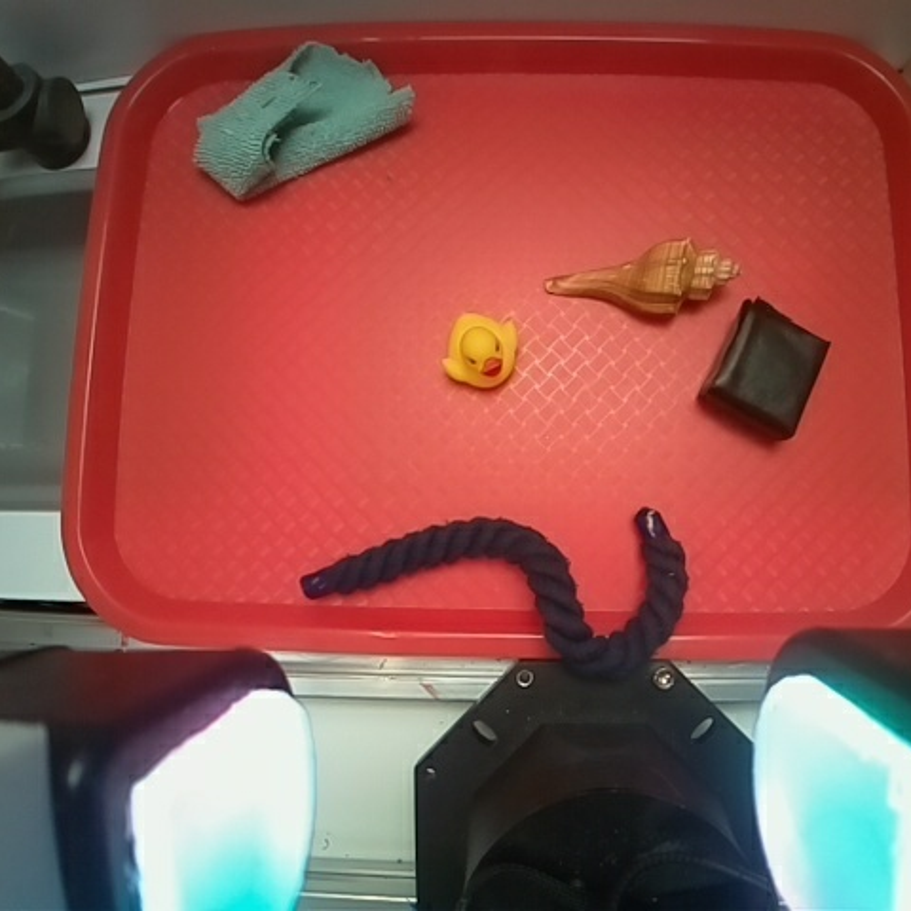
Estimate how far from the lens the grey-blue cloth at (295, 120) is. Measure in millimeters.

Approximately 297 mm.

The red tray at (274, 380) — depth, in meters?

Looks like 0.297 m.

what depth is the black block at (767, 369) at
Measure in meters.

Somewhere near 0.270 m.

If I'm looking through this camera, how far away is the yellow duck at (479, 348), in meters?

The camera is 0.274 m from the yellow duck at (479, 348).

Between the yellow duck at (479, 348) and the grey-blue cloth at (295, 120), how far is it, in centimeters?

I get 15.0 cm.

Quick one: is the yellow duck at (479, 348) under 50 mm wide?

Yep.

